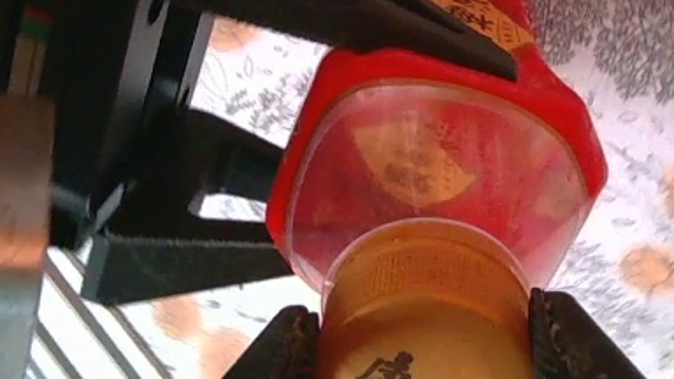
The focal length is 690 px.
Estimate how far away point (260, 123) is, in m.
0.34
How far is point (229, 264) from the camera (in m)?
0.15
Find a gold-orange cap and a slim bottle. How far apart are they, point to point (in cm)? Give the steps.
Gold-orange cap: pixel (423, 362), depth ≈ 8.3 cm
Slim bottle: pixel (437, 185), depth ≈ 12.3 cm
Difference in the image plane ≈ 1.7 cm
Depth difference = 12.3 - 8.3 = 4.0 cm
Distance = √(difference in the image plane² + depth difference²) = √(1.7² + 4.0²) = 4.3 cm
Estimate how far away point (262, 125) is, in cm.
34.1
